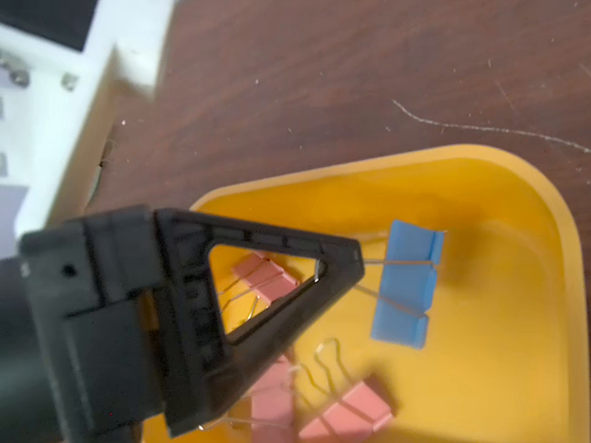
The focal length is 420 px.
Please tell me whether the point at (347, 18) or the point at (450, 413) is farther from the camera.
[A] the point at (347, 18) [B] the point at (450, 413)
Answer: [A]
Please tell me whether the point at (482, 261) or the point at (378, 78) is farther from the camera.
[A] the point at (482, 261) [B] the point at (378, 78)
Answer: [B]
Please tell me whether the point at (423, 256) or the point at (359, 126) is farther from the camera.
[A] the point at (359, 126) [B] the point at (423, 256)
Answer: [A]
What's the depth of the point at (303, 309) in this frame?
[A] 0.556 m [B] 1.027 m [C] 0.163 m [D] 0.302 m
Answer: [C]
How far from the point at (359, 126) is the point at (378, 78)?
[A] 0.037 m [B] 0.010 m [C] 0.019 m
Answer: [A]
